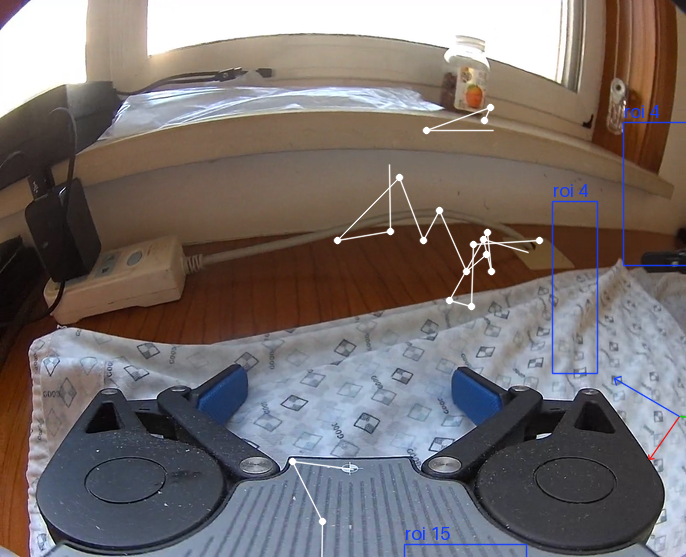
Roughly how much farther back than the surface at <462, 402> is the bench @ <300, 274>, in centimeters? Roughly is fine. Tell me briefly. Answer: 10 cm behind.
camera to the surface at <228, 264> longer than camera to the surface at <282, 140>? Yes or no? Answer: yes
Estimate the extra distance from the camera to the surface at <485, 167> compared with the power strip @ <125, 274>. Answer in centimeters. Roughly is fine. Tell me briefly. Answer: I'd say 9 cm.
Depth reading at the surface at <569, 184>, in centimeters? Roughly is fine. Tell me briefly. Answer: I'd estimate 30 cm.
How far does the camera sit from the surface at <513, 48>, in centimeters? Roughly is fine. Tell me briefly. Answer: I'd estimate 30 cm.
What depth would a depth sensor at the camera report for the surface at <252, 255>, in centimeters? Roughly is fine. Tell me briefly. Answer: 23 cm from the camera.
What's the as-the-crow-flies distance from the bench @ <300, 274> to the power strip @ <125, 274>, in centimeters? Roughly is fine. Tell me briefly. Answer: Somewhere around 13 cm.
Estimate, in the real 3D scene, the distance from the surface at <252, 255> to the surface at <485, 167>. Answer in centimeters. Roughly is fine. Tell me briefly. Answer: Best guess: 23 cm.
